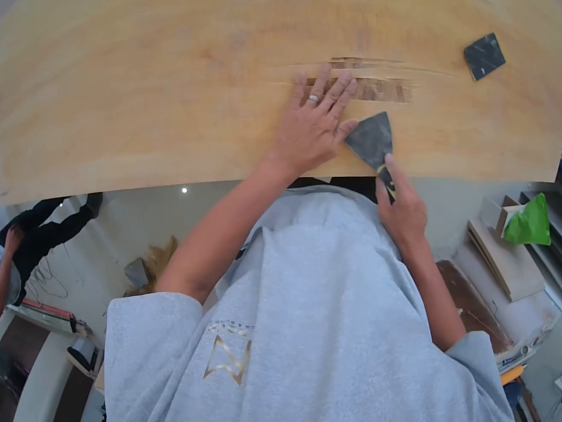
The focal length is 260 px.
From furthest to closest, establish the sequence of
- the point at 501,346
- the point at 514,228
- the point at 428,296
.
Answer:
the point at 514,228, the point at 501,346, the point at 428,296

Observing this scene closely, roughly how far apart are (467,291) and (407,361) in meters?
1.478

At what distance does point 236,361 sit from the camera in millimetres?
202

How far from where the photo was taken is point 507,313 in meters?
0.941

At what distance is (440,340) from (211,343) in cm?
38.8

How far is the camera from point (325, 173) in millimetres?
465

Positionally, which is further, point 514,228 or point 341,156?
point 514,228

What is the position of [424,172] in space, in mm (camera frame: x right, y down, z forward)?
(289, -79, 469)

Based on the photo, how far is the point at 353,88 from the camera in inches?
15.54

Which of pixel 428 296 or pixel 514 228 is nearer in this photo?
pixel 428 296

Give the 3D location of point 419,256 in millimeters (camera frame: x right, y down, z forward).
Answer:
(243, 80, 414)

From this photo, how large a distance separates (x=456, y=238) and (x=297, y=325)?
1.688 meters

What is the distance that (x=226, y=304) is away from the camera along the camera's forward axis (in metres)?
0.275

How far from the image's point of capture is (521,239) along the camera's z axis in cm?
105.4

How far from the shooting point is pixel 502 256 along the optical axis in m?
1.143

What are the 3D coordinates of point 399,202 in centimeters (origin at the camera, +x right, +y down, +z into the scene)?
(19.9, -1.5, 40.9)

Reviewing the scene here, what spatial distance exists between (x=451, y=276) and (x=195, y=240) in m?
1.703

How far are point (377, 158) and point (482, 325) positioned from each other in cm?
123.7

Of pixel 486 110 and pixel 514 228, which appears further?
pixel 514 228

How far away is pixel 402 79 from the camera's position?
38.8 centimetres

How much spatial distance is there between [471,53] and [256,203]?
49.0 centimetres

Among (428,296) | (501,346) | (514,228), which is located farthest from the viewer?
(514,228)

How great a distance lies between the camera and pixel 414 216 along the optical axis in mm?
407
